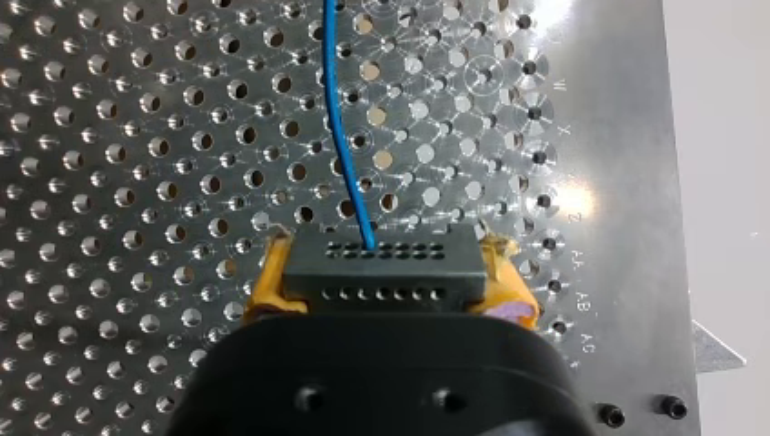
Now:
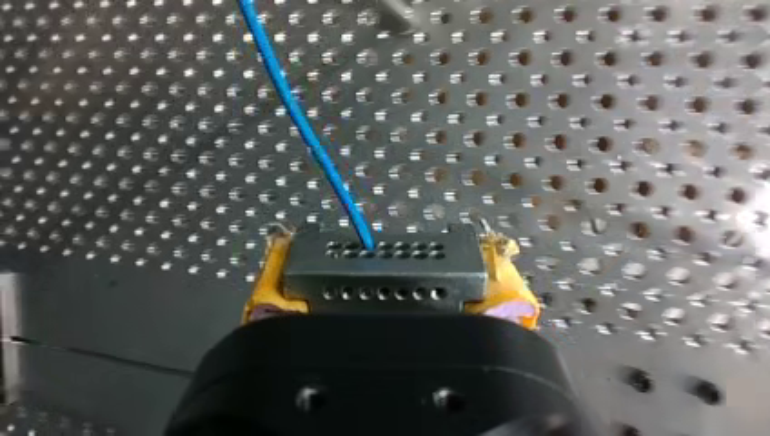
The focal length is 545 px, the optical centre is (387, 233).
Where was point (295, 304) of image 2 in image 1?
moved
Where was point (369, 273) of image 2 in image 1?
moved
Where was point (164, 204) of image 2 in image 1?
out of view
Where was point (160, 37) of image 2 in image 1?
out of view
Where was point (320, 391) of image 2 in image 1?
on the gripper
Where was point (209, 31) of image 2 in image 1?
out of view
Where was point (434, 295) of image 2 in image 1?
moved
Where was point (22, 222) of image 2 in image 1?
out of view
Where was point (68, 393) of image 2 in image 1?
out of view
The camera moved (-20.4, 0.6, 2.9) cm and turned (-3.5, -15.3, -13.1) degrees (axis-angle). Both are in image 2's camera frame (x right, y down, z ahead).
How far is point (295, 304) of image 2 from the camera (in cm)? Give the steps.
Same point in image 1: it moved, so can't triangulate
Depth by eye ≈ 11.5 cm
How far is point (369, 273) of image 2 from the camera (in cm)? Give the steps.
Same point in image 1: it moved, so can't triangulate
Depth by eye ≈ 11.3 cm
